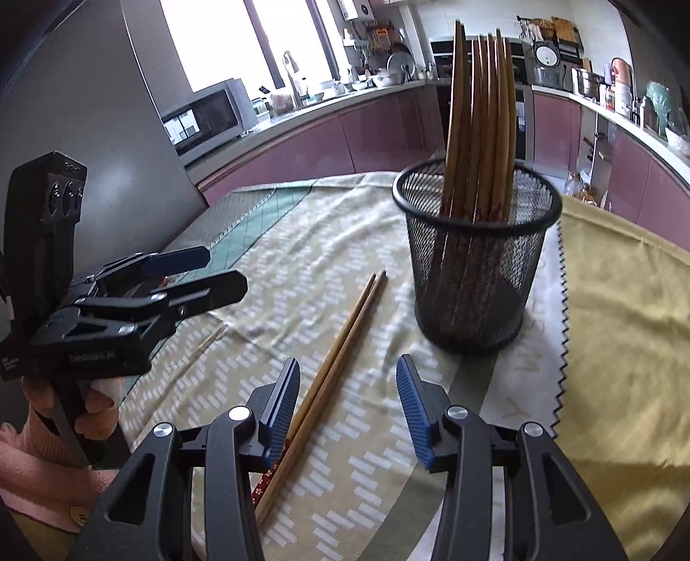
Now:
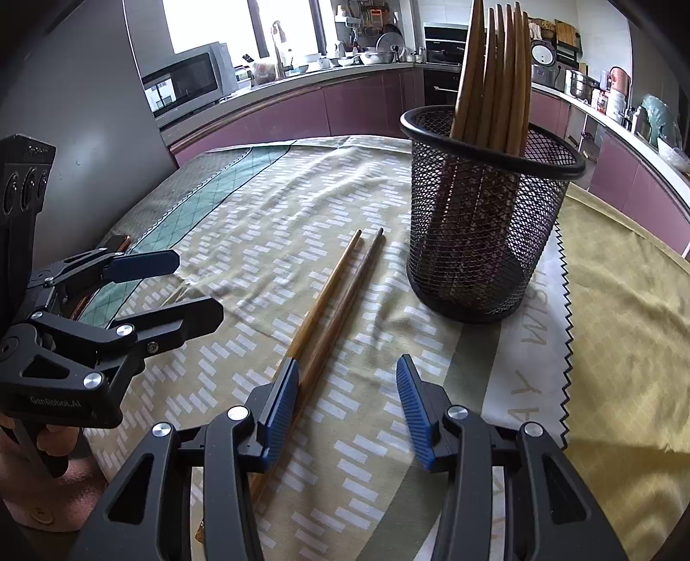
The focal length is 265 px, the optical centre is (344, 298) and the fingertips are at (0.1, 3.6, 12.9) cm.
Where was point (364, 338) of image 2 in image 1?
[375, 371]
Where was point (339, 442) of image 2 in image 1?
[352, 457]
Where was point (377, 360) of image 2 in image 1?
[385, 390]
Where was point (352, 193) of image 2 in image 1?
[368, 235]
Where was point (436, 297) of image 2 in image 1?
[438, 334]
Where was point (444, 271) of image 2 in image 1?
[443, 311]
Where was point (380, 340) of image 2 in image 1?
[389, 373]
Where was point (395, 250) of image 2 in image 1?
[405, 291]
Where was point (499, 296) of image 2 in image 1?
[491, 331]
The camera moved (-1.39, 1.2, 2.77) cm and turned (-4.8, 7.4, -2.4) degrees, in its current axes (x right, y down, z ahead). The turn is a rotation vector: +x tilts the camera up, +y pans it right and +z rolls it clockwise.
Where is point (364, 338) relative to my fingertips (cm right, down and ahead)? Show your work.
Same point in image 1: (375, 371)
Lens distortion: small
Corrected for the turn = (375, 371) rotated by (4.8, -7.4, 2.4) degrees = (338, 348)
Shift in x = 338 − 364 = -26 px
Pixels from centre = 338 − 344 = -6 px
Depth = (focal length × move right − pixels from centre × move ahead) ÷ shift = (265 × (-1.39) − (-6) × 2.77) ÷ (-26) = (-368.35 − (-16.62)) ÷ (-26) = -351.73 ÷ (-26) = 13.5 cm
Right of the camera = (x − centre x) × depth ÷ focal length = (364 − 344) × 13.5 ÷ 265 = 1.0 cm
Down from the camera = (y − centre y) × depth ÷ focal length = (338 − 298) × 13.5 ÷ 265 = 2.0 cm
From the fingertips = (right, down, depth) − fingertips = (1.0, 2.0, 13.5) − (0.1, 3.6, 12.9) = (0.9, -1.6, 0.6) cm
Would closing now pinch that exact spot? maybe
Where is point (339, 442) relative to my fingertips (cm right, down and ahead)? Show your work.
Same point in image 1: (352, 457)
Lens distortion: large, but it has little effect on this depth
Corrected for the turn = (352, 457) rotated by (4.8, -7.4, 2.4) degrees = (312, 428)
Shift in x = 312 − 339 = -27 px
Pixels from centre = 312 − 344 = -32 px
Depth = (focal length × move right − pixels from centre × move ahead) ÷ shift = (265 × (-1.39) − (-32) × 2.77) ÷ (-27) = (-368.35 − (-88.64)) ÷ (-27) = -279.71 ÷ (-27) = 10.4 cm
Right of the camera ≈ -0.2 cm
Down from the camera ≈ 6.3 cm
From the fingertips = (right, down, depth) − fingertips = (-0.2, 6.3, 10.4) − (0.1, 3.6, 12.9) = (-0.3, 2.7, -2.5) cm
Would closing now pinch that exact spot? no
